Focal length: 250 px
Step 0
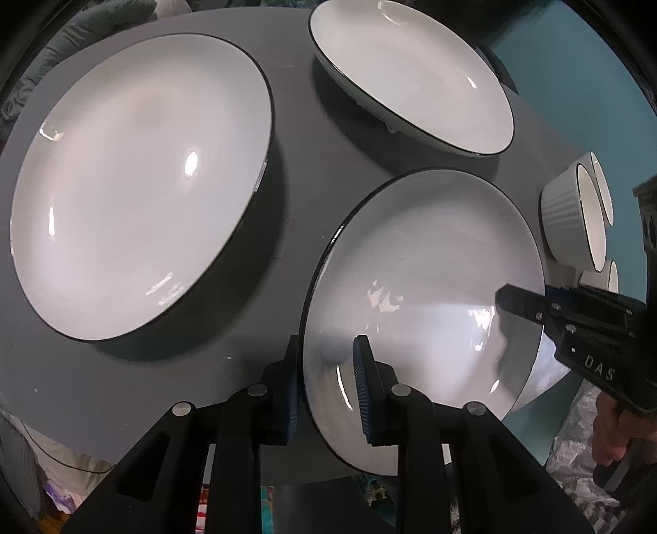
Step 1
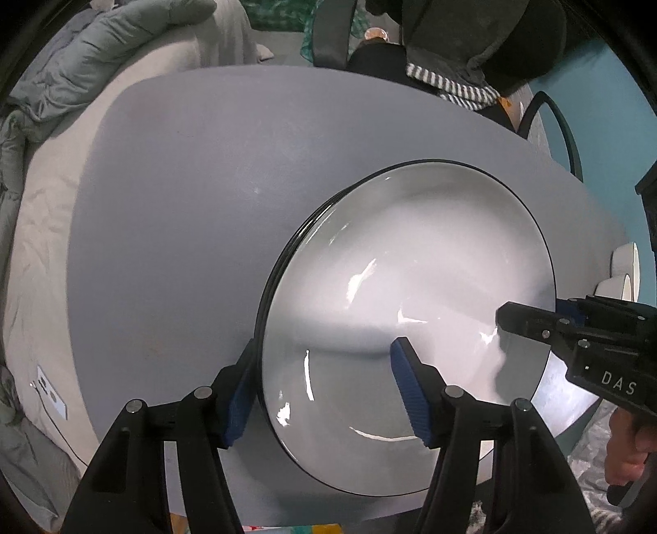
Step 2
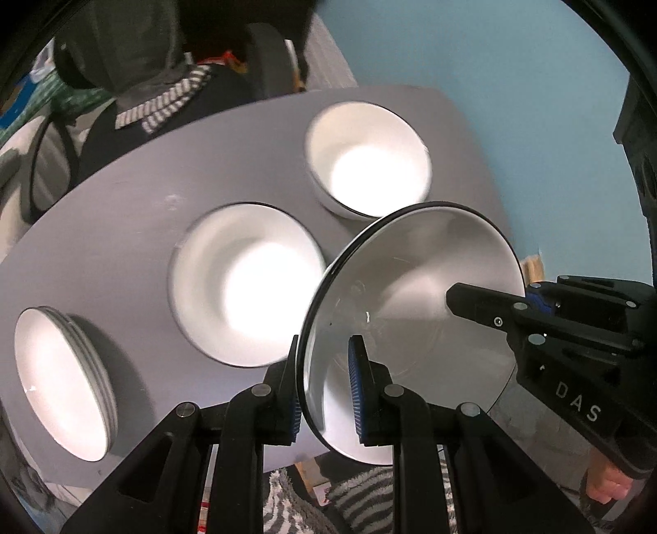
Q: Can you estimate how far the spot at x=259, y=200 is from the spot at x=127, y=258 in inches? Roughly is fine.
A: 6
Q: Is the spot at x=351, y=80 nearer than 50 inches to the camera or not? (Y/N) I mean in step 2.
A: Y
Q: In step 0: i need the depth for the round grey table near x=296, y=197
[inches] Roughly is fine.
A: 6
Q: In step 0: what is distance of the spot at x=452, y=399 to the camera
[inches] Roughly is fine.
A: 6
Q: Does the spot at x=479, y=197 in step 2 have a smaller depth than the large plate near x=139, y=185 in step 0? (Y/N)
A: N
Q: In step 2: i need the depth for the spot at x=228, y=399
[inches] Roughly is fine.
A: 8
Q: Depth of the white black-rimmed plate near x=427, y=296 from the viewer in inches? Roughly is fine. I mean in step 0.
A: 6
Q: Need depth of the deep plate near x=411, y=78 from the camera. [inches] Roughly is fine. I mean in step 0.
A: 6
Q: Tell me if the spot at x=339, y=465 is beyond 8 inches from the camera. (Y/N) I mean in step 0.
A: N
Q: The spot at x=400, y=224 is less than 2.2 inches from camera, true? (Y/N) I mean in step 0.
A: N
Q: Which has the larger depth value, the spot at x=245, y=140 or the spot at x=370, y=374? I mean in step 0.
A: spot at x=245, y=140
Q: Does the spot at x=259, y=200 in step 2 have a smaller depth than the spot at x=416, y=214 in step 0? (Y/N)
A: N
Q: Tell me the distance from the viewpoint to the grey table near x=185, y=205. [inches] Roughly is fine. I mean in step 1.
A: 5
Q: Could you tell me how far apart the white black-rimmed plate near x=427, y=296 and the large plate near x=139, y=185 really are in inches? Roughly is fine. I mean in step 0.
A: 8
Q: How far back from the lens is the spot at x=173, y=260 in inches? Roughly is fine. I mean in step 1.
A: 5
